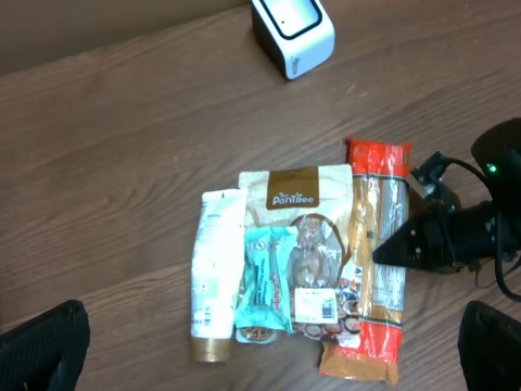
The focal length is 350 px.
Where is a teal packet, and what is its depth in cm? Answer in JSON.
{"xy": [263, 311], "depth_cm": 42.1}
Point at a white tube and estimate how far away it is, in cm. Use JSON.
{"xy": [217, 254], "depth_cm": 44.7}
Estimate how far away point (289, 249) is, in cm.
44.1
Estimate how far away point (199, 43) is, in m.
0.58
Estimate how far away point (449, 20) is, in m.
0.59
